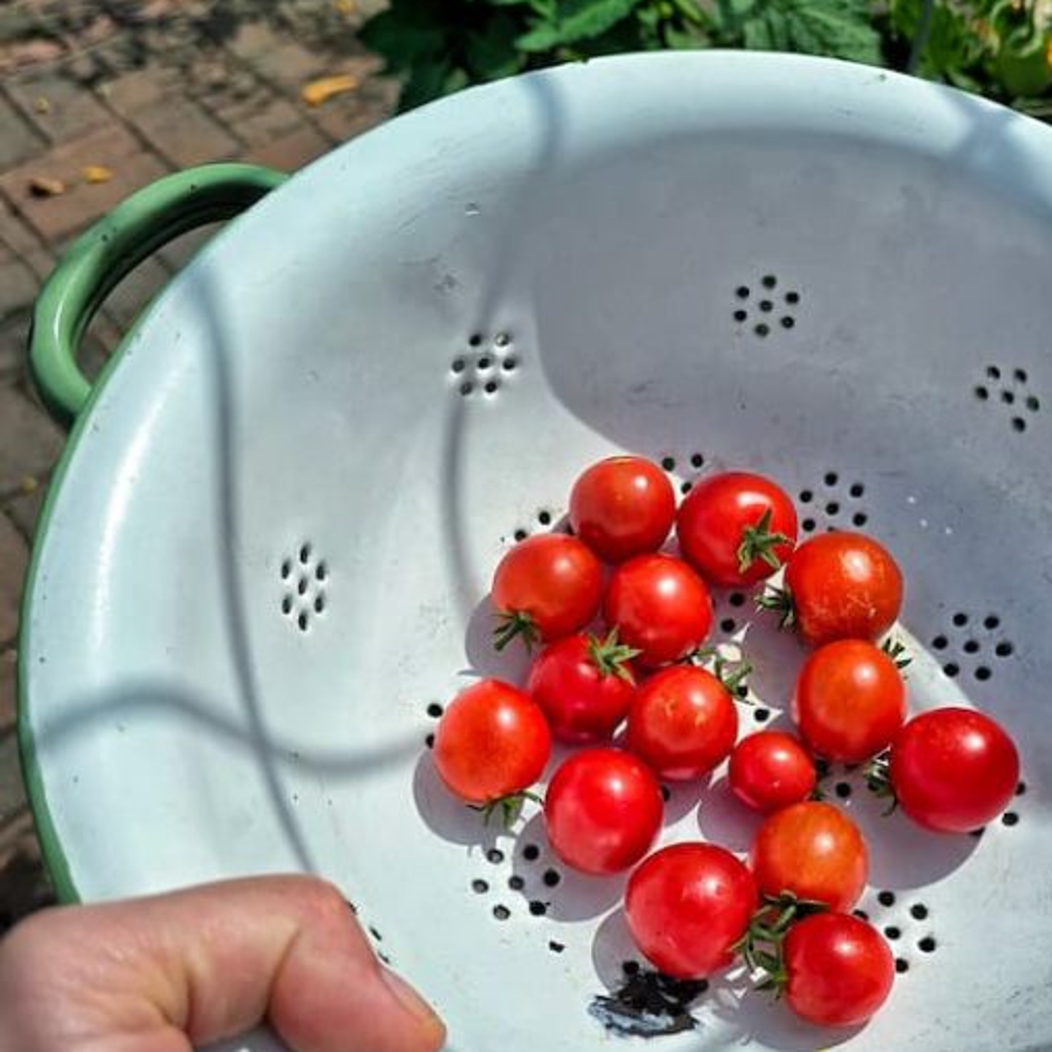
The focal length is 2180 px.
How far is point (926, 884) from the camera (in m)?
0.450
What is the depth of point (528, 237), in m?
0.463
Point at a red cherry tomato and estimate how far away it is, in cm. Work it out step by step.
Pixel: (602, 812)
Edge pixels: (592, 872), (613, 750)
Span in pixels = √((613 - 592)² + (872 - 750)²) = 124 px
Actual span ≈ 2.5 cm
Distance = focal length × actual span / span in pixels = 2180 × 2.5 / 124 = 44.0 cm
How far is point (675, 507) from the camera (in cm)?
48.4
